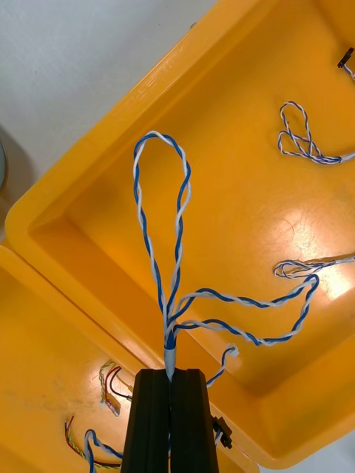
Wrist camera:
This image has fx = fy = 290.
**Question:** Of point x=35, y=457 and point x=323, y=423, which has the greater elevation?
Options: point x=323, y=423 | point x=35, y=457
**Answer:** point x=323, y=423

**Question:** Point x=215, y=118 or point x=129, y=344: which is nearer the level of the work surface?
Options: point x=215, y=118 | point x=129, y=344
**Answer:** point x=215, y=118

